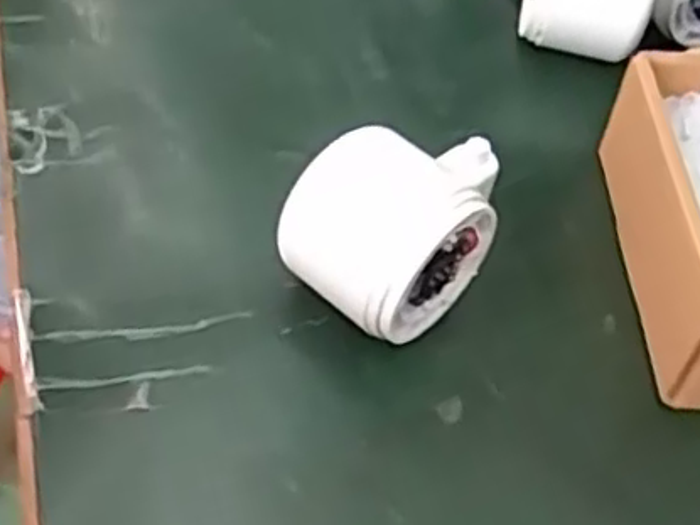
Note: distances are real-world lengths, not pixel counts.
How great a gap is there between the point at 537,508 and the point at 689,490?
0.052 m

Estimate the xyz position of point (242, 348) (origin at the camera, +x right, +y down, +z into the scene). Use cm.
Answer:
(-3.6, 2.8, 33.6)

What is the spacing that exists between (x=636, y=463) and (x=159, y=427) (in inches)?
6.09

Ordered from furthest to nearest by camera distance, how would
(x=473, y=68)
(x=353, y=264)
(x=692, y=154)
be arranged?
1. (x=473, y=68)
2. (x=692, y=154)
3. (x=353, y=264)

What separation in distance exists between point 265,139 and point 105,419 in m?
0.146

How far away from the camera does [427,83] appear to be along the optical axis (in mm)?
462

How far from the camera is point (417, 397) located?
0.332 meters

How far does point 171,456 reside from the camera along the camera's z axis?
306mm

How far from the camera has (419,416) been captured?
32.9 cm

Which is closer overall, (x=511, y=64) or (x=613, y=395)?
(x=613, y=395)

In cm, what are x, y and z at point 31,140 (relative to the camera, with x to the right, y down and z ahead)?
(-12.0, -4.6, 38.3)

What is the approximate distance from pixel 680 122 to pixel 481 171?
8.9 centimetres

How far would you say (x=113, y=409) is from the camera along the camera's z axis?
31.2cm

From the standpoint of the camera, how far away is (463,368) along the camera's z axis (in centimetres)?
34.3

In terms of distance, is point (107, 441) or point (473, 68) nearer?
point (107, 441)

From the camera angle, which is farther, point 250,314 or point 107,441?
point 250,314

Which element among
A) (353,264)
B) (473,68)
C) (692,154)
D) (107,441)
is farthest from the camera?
(473,68)

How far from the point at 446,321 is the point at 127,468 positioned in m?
0.118

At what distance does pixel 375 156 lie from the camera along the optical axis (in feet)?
1.097

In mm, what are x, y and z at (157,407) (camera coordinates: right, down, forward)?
(-59, 45, 317)

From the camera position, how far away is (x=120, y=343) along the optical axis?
32.9 cm

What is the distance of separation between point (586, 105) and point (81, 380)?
0.860 feet

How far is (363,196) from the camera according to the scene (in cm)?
33.4
